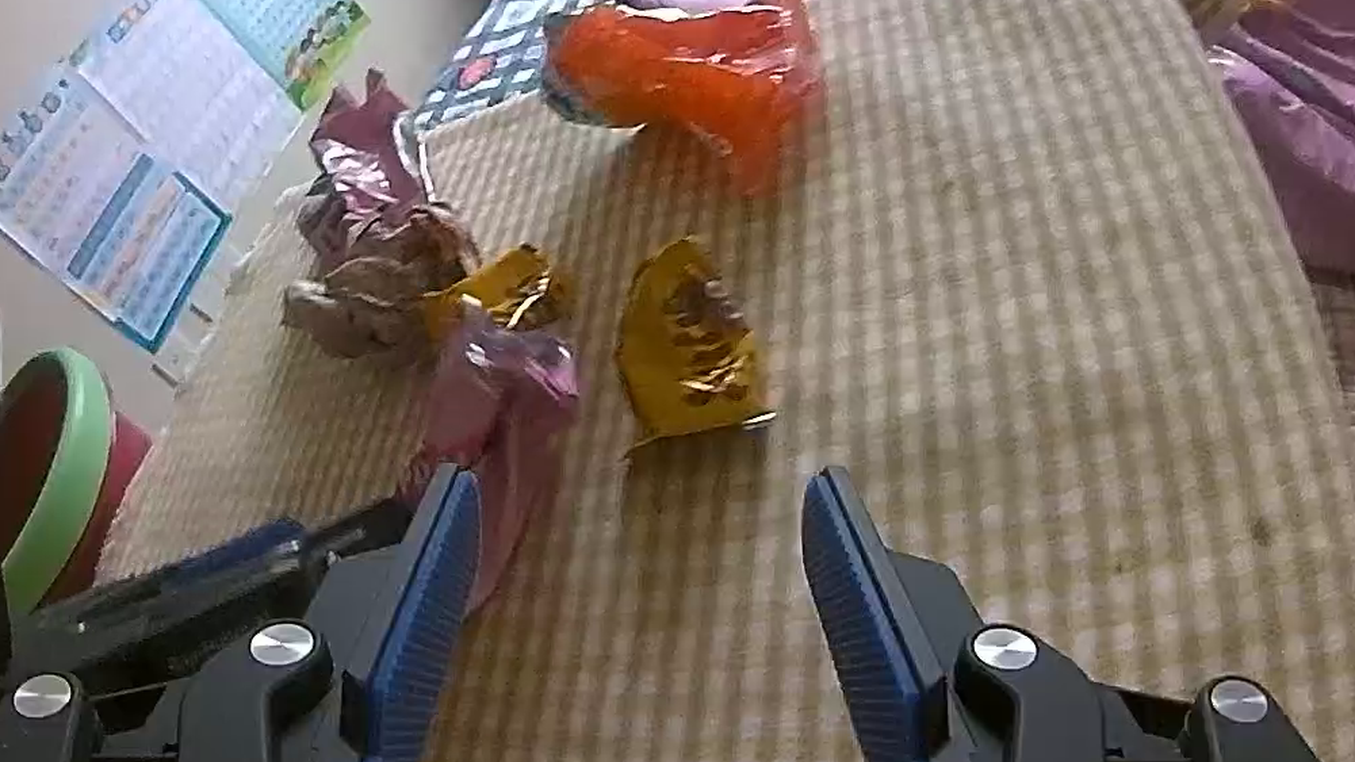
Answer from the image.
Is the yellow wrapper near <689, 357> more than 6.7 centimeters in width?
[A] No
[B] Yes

[A]

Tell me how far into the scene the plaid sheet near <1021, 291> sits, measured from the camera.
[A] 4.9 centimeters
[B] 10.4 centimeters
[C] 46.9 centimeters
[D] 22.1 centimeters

[D]

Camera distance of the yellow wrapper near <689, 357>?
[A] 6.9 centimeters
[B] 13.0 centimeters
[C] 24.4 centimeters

[C]

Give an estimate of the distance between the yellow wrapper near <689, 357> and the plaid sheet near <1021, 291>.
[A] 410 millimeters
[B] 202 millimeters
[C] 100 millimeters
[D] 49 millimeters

[C]

